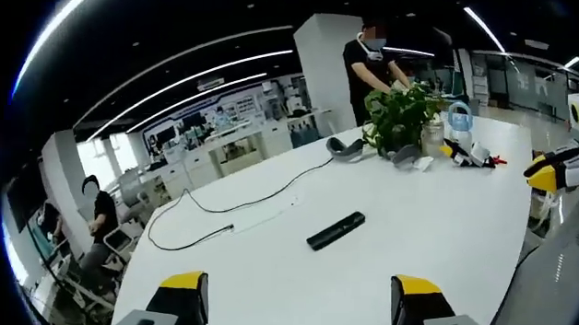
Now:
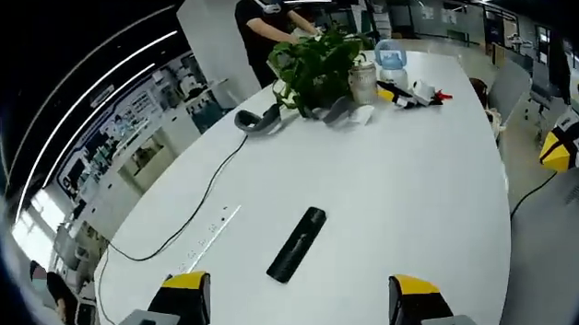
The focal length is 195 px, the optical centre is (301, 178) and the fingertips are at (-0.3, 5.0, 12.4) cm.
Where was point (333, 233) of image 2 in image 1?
[365, 232]
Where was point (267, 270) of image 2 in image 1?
[308, 239]
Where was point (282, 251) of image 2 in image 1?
[324, 231]
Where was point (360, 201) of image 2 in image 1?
[395, 218]
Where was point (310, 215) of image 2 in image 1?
[354, 216]
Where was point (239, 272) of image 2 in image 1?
[285, 237]
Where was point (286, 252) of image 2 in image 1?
[326, 232]
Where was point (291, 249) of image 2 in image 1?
[331, 232]
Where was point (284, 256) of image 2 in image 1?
[324, 234]
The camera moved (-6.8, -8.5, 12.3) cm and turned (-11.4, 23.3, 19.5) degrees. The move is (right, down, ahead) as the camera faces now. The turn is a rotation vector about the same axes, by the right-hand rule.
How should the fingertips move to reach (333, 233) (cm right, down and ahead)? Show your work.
Match in image 1: (365, 232)
Lens distortion: small
With the camera's turn undone = (365, 232) rotated by (11.4, -23.3, -19.5) degrees = (291, 181)
Shift in y = 181 - 233 = -52 px
Pixels from centre = 181 - 178 = 3 px
Depth = (focal length × move down - pixels from centre × move ahead) / shift = (195 × (-8.5) - 3 × 12.3) / (-52) = (-1657.5 - 36.9) / (-52) = -1694.4 / (-52) = 32.6 cm
Right of the camera ≈ 5.6 cm
Down from the camera ≈ 9.5 cm
Offset = (right, down, depth) - fingertips = (5.6, 9.5, 32.6) - (-0.3, 5.0, 12.4) = (5.9, 4.5, 20.2) cm
Between the fingers? no
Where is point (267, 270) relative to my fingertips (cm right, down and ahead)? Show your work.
Match in image 1: (308, 239)
Lens distortion: too large to triangulate
Depth by eye ≈ 29.9 cm
Right of the camera ≈ -5.6 cm
Down from the camera ≈ 15.4 cm
Offset = (right, down, depth) - fingertips = (-5.6, 15.4, 29.9) - (-0.3, 5.0, 12.4) = (-5.3, 10.4, 17.5) cm
Between the fingers? no
